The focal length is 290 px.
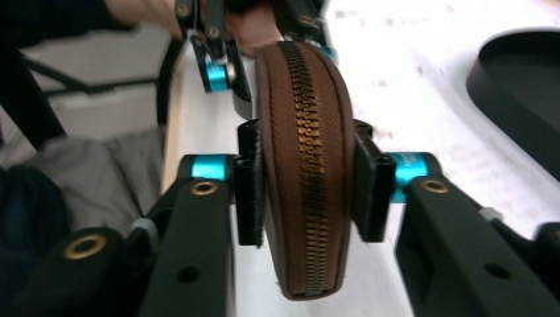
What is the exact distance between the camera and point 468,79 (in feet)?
0.934

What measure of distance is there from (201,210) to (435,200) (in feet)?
0.180

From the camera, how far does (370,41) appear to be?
1.174 ft

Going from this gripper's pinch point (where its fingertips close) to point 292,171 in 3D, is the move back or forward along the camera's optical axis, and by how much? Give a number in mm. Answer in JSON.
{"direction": "back", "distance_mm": 28}

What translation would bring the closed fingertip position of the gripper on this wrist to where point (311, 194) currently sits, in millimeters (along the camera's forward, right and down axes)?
(-26, 1, 4)

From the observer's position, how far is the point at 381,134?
0.249m

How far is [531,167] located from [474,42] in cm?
19.7

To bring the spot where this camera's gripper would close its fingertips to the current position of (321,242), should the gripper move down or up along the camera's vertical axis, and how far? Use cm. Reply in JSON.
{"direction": "down", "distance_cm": 2.1}

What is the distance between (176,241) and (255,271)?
0.133 m

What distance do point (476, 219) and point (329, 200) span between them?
3.7cm

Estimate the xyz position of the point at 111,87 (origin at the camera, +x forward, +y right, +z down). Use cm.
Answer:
(135.8, -80.0, -33.4)

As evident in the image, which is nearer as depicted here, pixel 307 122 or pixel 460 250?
pixel 460 250

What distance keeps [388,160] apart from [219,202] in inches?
1.83

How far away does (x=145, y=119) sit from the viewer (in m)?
1.227

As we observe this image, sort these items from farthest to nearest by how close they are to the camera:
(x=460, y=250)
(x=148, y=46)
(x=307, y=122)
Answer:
(x=148, y=46) → (x=307, y=122) → (x=460, y=250)

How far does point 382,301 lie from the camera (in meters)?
0.161

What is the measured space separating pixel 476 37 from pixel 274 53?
364 millimetres

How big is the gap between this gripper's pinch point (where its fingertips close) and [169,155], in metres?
0.171

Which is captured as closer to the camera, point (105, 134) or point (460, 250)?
point (460, 250)

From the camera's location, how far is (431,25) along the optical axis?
14.82 inches

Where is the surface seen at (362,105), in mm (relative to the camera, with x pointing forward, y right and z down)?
(276, 80, -51)

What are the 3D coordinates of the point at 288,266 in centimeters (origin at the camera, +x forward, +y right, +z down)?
(9.8, 0.3, 3.7)

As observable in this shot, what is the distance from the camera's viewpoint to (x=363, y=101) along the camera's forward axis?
0.919ft

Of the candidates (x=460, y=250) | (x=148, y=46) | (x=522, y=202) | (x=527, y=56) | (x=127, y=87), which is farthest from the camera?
(x=148, y=46)

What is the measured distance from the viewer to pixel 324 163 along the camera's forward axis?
0.085 meters

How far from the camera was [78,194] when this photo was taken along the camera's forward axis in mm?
309

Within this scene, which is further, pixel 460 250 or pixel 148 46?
pixel 148 46
